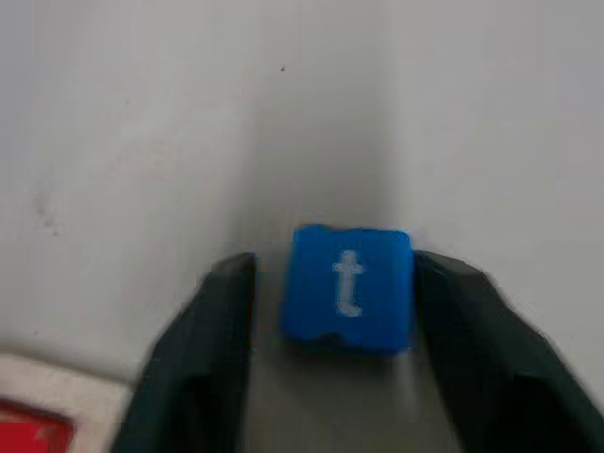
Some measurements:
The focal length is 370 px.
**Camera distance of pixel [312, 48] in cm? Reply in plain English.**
13.8 cm, roughly.

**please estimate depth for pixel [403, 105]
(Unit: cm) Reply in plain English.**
Roughly 12.3 cm from the viewpoint.

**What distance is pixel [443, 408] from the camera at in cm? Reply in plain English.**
Estimated at 8.5 cm.

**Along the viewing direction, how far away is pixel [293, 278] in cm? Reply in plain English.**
9.4 cm.

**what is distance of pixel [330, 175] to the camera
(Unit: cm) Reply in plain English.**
Looks like 11.5 cm.

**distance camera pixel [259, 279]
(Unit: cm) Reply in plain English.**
The camera is 10.3 cm from pixel [259, 279].

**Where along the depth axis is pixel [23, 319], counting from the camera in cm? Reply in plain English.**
Approximately 10.2 cm.

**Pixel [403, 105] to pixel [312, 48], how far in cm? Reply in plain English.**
approx 4.2 cm

